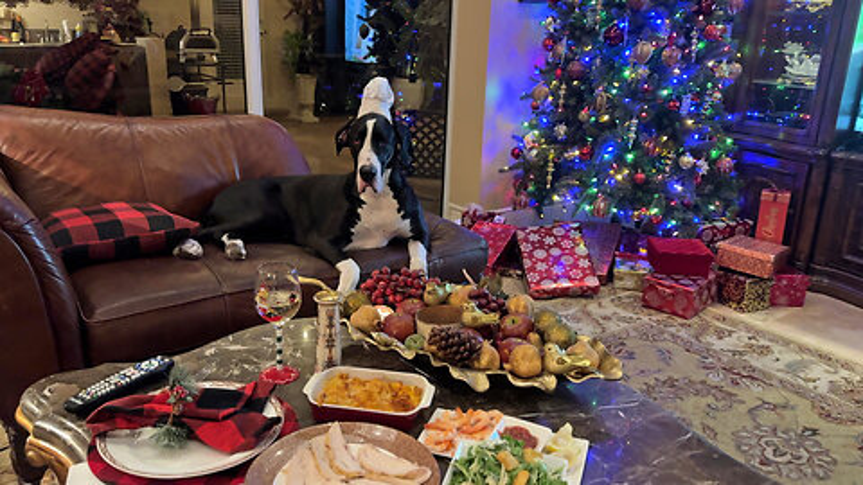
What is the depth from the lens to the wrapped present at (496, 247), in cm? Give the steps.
Edges: (514, 226), (487, 267)
Actual size parallel to the image plane ≈ 29.5 cm
Apparent size = √((514 - 487)² + (267 - 226)²) = 49 px
Focal length ≈ 640 px
Distance from the camera = focal length · actual size / apparent size = 640 · 29.5 / 49 = 385.3 cm
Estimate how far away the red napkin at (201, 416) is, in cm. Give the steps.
Edges: (95, 435), (281, 417)
Actual size parallel to the image plane ≈ 36.7 cm
Apparent size = √((281 - 95)² + (435 - 417)²) = 187 px
Distance from the camera = focal length · actual size / apparent size = 640 · 36.7 / 187 = 125.6 cm
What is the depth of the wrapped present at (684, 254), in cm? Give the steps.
Edges: (647, 255), (714, 259)
Actual size parallel to the image plane ≈ 35.8 cm
Apparent size = √((714 - 647)² + (259 - 255)²) = 67 px
Distance from the camera = focal length · actual size / apparent size = 640 · 35.8 / 67 = 342.0 cm
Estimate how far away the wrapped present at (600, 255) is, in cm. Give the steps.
Edges: (601, 221), (601, 283)
Actual size parallel to the image plane ≈ 37.6 cm
Apparent size = 283 - 221 = 62 px
Distance from the camera = focal length · actual size / apparent size = 640 · 37.6 / 62 = 388.1 cm
